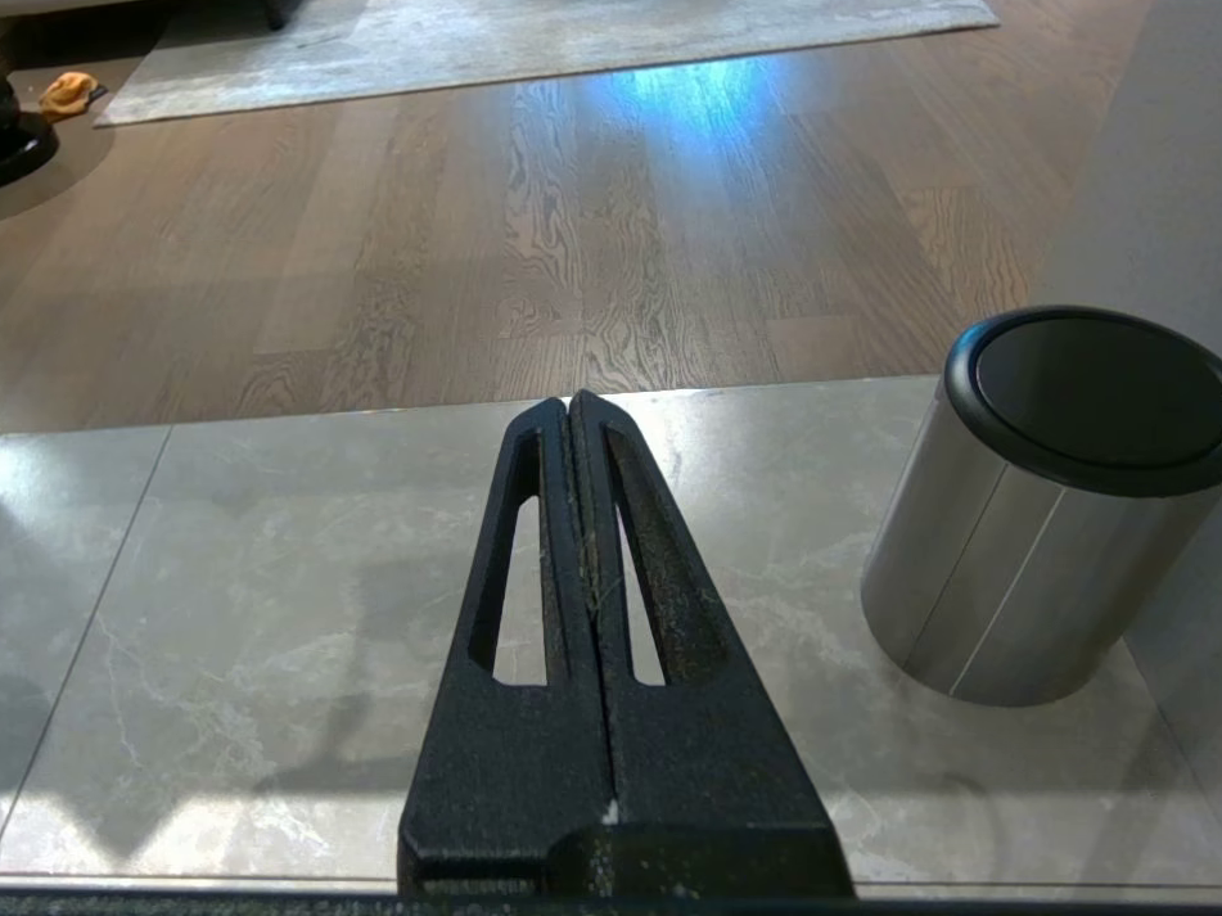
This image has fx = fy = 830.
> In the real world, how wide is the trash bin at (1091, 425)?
approximately 21.8 cm
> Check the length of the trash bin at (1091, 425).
approximately 35.4 cm
